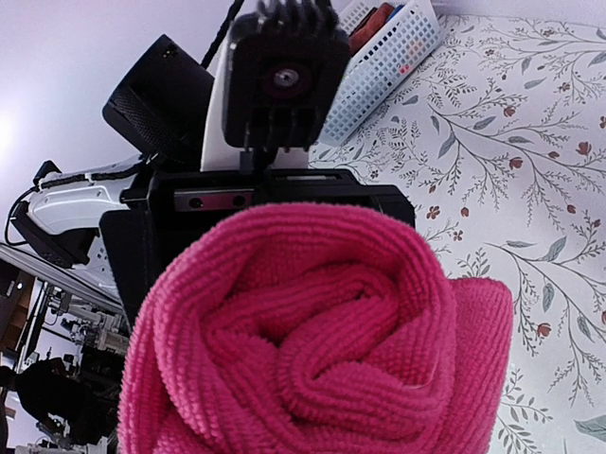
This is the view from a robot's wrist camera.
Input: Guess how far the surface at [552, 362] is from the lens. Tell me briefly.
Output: That's 17.4 centimeters.
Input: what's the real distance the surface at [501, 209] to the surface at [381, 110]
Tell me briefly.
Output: Close to 29.4 centimeters.
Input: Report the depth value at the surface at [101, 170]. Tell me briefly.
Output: It's roughly 27.9 centimeters from the lens.
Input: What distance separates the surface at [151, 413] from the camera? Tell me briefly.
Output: About 4.5 centimeters from the camera.
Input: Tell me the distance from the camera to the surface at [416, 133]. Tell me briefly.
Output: 40.7 centimeters or so.
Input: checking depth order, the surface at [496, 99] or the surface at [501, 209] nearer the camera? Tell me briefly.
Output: The surface at [501, 209] is nearer.
